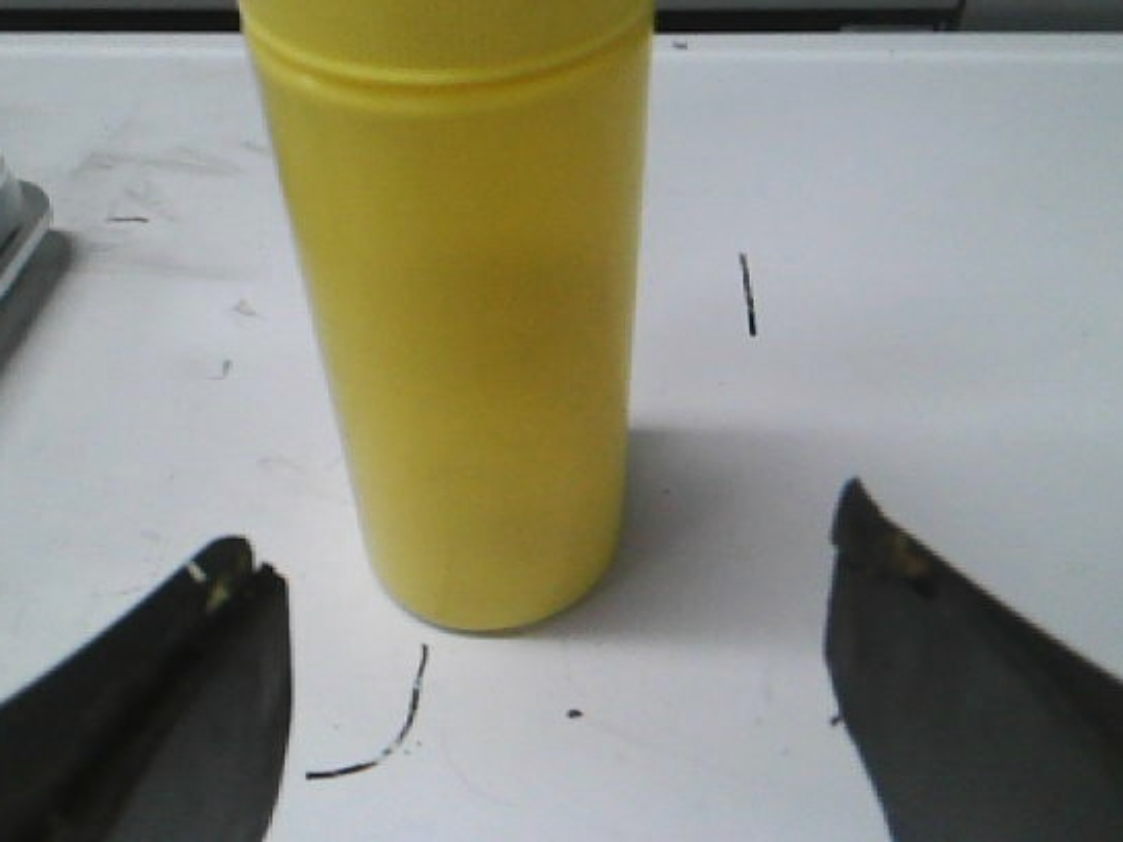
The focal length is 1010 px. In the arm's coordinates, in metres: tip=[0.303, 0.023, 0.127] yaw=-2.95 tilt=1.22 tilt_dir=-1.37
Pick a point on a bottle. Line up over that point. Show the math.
Bottle: at (446, 5)
Spot straight below the gripper: below the picture
Gap right in the picture ≈ -0.011 m
Gap up in the picture ≈ 0.055 m
Picture right, in the arm's axes = (cos(yaw), sin(yaw)) = (cos(-2.95), sin(-2.95)) = (-0.982, -0.190)
Picture up, in the arm's axes = (-sin(yaw), cos(yaw)) = (0.190, -0.982)
Move = gap right · picture right + gap up · picture up = -0.011 · (-0.982, -0.190) + 0.055 · (0.190, -0.982) = (0.021, -0.052) m
Goal = tip + move = (0.303, 0.023) + (0.021, -0.052) = (0.324, -0.029) m
Length of the move = √(0.021² + (-0.052)²) = 0.056 m
Lined up already (within 0.02 m)? 0.056 ≥ 0.02, so no
